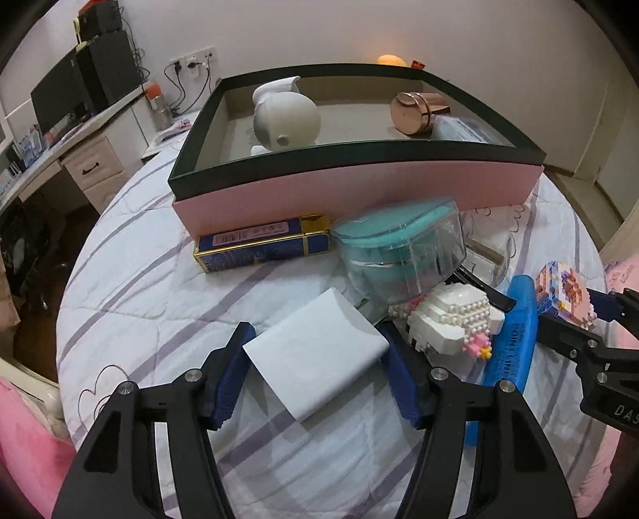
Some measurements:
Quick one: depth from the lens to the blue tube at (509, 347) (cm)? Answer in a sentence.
In camera coordinates, the blue tube at (509, 347) has a depth of 8.8 centimetres.

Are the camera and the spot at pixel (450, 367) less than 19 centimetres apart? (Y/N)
Y

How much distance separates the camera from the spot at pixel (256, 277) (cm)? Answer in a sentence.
Along the camera's viewing axis, the spot at pixel (256, 277) is 13.6 centimetres out.

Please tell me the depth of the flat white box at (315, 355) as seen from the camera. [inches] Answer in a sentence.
The depth of the flat white box at (315, 355) is 3.6 inches.

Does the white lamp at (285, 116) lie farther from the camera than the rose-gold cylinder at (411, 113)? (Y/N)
N

